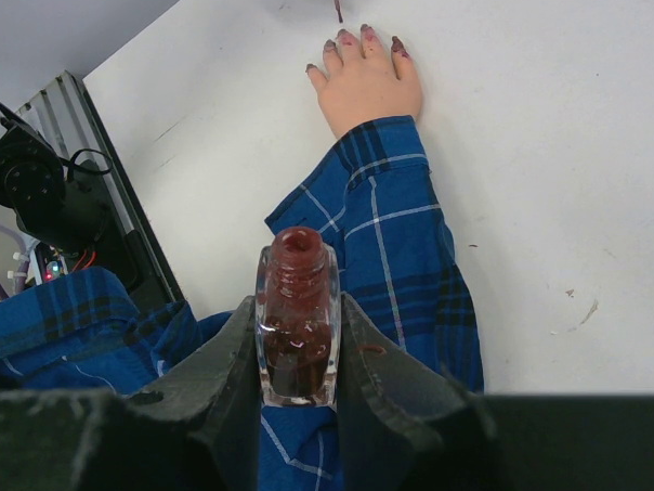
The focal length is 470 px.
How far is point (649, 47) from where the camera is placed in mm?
360

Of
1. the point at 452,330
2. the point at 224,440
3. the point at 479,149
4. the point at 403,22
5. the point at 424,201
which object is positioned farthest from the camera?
the point at 403,22

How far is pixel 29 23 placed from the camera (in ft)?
1.918

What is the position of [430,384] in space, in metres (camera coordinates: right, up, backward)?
(0.017, -0.023, -0.080)

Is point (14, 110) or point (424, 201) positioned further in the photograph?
point (14, 110)

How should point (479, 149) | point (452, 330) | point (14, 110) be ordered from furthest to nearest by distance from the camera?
1. point (14, 110)
2. point (479, 149)
3. point (452, 330)

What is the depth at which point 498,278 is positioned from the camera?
0.325 meters

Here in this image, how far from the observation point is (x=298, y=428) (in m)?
0.259

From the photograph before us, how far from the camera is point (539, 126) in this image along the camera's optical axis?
36.2 cm

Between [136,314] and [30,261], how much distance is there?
300 mm

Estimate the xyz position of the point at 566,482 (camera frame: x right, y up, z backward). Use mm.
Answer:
(16, -15, -31)

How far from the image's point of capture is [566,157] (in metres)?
0.345

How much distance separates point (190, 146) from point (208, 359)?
17.10 inches

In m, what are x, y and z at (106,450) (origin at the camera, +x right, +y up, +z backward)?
(-0.017, -0.016, -0.035)

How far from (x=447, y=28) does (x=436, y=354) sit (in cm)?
31.1

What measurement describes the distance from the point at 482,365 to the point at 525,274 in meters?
0.080

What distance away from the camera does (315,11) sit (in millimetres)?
509

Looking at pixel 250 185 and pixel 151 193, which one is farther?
pixel 151 193

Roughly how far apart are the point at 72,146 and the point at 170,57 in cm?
16.5

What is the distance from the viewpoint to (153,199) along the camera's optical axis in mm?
473

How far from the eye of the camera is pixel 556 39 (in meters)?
0.391

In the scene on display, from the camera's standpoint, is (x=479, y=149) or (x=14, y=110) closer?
(x=479, y=149)

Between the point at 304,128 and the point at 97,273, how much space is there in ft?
0.813
